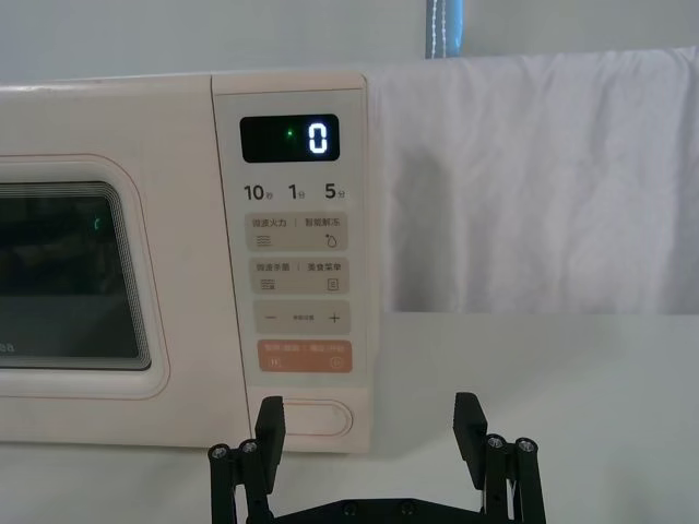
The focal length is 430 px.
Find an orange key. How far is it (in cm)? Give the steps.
Pixel: (306, 355)
Edges: (258, 356), (352, 356)
Size in pixels = 352 - 258 = 94 px
Real size ≈ 5.9 cm
Depth = focal length * real size / size in pixels = 430 * 5.9 / 94 = 27.0 cm
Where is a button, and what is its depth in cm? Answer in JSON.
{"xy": [315, 419], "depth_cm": 28.4}
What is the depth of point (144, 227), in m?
0.253
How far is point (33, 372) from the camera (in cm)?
29.5
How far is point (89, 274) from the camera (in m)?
0.270
